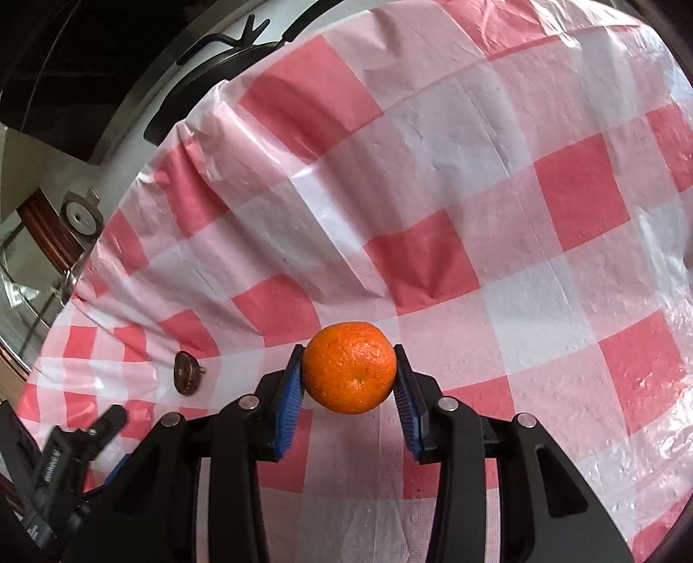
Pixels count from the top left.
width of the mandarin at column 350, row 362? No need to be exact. 4 centimeters wide.
